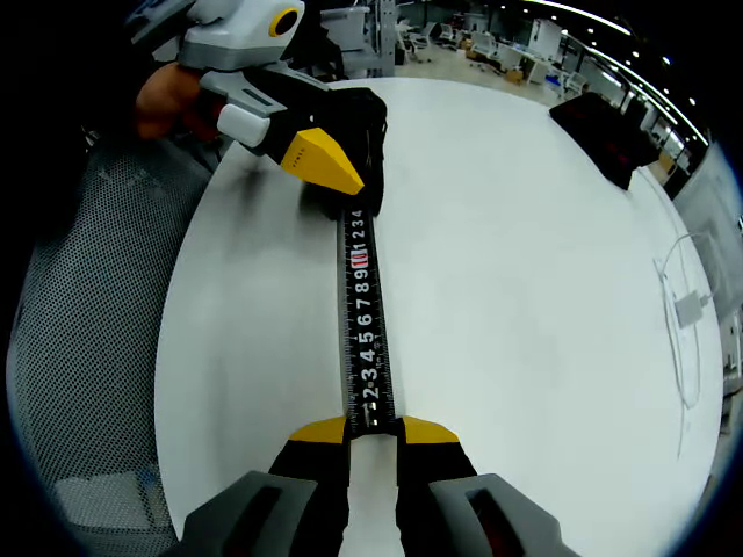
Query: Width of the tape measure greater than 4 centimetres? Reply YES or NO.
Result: NO.
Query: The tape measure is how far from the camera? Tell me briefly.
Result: Around 11 centimetres.
